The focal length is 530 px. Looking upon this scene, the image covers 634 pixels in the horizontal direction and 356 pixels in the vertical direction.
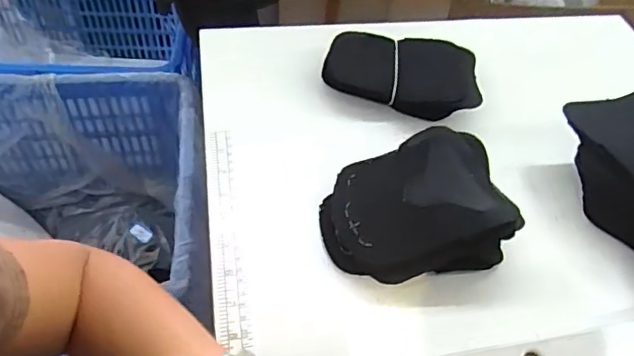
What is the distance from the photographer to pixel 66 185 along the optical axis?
2.985 feet

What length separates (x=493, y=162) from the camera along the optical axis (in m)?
0.499

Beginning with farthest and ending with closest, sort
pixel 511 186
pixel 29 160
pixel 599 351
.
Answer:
pixel 29 160
pixel 511 186
pixel 599 351

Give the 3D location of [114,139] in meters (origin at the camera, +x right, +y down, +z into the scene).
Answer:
(-0.332, -0.063, 0.869)

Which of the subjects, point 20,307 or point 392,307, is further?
point 392,307

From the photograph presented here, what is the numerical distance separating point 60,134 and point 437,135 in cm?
63.8

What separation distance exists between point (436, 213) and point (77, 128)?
25.79 inches

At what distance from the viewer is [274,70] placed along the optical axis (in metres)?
0.559

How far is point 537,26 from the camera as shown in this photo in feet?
2.102

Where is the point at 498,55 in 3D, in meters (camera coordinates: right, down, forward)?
(0.207, -0.141, 0.603)

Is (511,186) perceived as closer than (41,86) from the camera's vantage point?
Yes

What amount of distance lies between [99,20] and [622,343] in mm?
1116

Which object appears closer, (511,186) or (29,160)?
(511,186)

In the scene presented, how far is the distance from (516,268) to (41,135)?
0.734 metres

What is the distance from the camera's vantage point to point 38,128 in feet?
2.685

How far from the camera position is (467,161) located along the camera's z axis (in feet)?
1.423

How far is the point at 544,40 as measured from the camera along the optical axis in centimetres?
62.4

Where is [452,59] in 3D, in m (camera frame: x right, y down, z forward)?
(0.140, -0.123, 0.546)

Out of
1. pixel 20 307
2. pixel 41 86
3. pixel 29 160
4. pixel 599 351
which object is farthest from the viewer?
pixel 29 160

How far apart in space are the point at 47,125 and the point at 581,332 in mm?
771

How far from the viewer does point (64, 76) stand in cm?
76.8

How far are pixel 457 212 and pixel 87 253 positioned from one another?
0.272 m

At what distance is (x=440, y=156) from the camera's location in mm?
434
